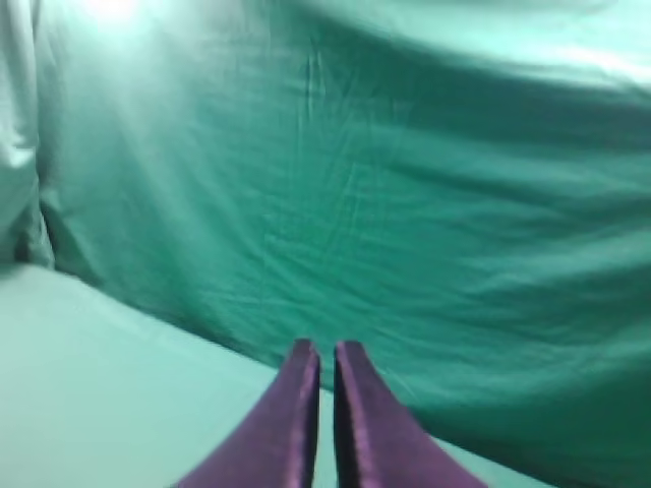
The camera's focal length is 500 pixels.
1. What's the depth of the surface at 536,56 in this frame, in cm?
48.1 cm
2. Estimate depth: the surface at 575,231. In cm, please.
51.3 cm
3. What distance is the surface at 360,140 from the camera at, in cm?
59.2 cm
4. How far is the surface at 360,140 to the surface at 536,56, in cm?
20.5 cm
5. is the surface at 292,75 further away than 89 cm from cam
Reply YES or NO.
NO
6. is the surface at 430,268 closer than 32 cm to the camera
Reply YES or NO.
NO
